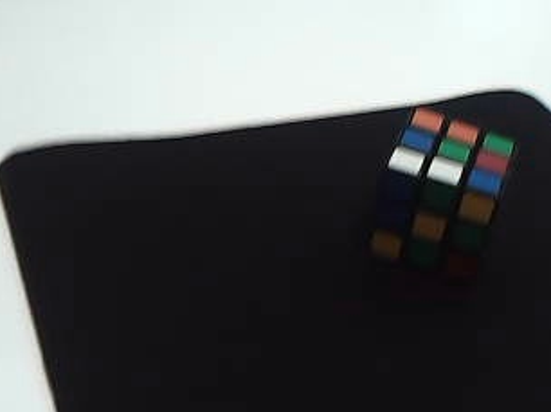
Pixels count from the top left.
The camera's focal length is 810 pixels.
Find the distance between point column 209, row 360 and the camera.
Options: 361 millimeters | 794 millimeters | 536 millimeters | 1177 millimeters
361 millimeters
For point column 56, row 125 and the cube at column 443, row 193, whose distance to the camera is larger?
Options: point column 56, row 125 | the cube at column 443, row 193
point column 56, row 125
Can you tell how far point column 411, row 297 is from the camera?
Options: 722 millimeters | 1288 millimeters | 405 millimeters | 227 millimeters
405 millimeters
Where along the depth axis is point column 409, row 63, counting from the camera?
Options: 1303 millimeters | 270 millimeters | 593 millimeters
593 millimeters
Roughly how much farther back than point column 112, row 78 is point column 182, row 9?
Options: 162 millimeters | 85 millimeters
85 millimeters
